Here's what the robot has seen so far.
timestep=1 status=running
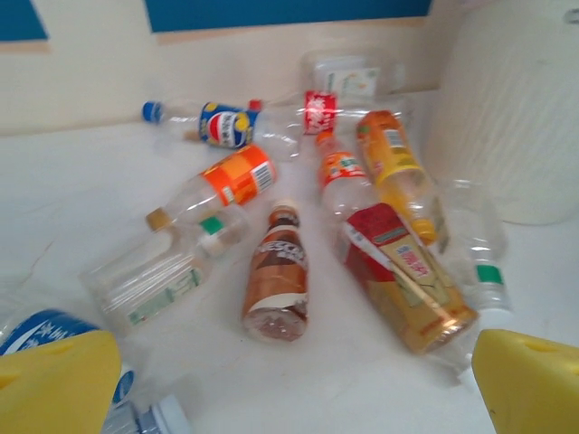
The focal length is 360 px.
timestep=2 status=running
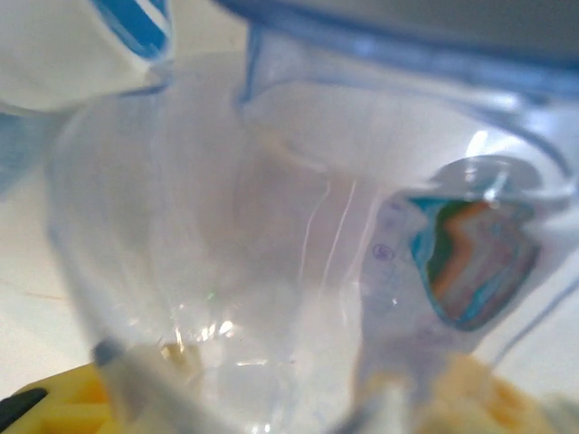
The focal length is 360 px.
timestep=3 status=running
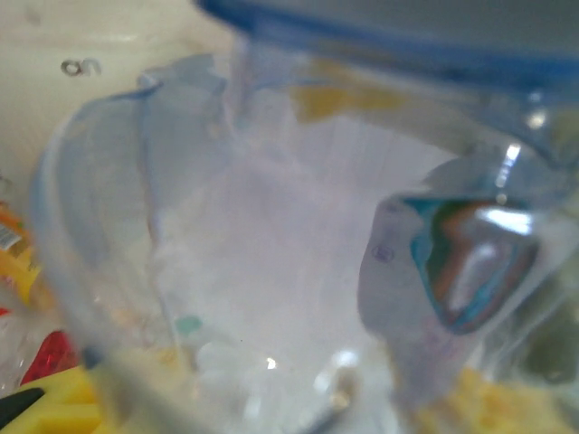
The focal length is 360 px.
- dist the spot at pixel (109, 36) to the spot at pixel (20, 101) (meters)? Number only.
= 0.088
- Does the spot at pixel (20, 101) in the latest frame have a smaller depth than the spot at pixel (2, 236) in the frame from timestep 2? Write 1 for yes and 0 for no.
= 0
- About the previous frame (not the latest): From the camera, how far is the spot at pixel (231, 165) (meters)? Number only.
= 0.098
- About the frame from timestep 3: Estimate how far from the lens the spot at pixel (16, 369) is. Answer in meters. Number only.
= 0.279
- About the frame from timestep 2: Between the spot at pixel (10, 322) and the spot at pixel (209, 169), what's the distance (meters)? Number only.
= 0.118
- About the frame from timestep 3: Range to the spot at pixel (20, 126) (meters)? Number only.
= 0.270
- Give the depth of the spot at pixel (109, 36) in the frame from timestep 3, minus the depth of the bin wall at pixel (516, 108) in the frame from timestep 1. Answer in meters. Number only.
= -0.120
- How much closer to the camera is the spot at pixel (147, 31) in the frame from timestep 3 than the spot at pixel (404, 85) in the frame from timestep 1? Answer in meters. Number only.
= 0.409
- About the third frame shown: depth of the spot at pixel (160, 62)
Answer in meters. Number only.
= 0.253
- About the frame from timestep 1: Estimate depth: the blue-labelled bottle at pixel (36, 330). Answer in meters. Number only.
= 0.263
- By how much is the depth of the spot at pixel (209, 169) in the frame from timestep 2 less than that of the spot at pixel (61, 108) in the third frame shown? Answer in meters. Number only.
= 0.157
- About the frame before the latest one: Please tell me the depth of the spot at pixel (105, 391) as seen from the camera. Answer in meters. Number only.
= 0.070
